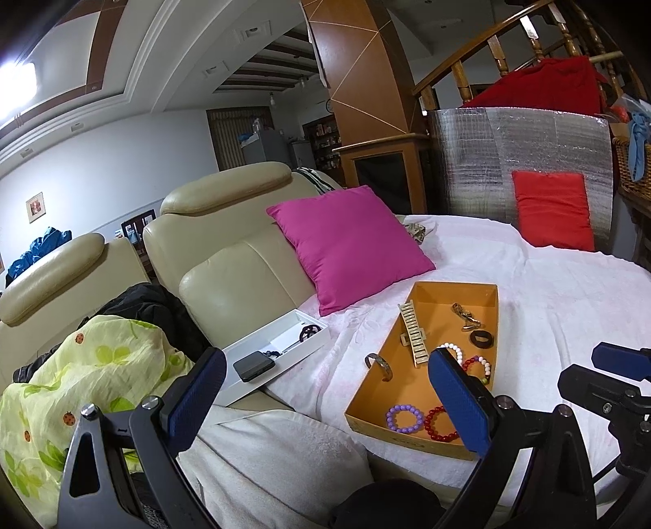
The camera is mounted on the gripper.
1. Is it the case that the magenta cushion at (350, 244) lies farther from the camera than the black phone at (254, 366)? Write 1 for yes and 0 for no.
1
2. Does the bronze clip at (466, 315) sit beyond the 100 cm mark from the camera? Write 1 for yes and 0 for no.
0
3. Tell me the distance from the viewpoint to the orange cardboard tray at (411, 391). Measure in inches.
14.7 in
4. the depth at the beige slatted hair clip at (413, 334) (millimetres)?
440 mm
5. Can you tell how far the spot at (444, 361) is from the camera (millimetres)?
93 mm
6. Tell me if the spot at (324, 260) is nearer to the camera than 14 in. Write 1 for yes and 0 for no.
0
